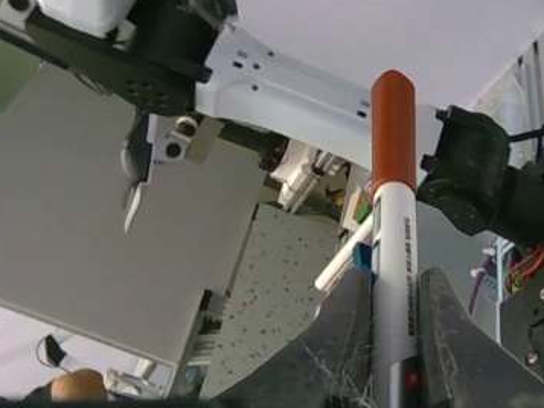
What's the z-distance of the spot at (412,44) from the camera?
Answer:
About 84.4 centimeters.
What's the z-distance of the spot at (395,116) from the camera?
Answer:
About 16.8 centimeters.
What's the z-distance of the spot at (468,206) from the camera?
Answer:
About 53.6 centimeters.
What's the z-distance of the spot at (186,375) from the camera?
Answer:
About 253.8 centimeters.
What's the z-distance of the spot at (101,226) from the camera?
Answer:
About 265.3 centimeters.
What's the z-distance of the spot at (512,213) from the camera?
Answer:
About 55.4 centimeters.
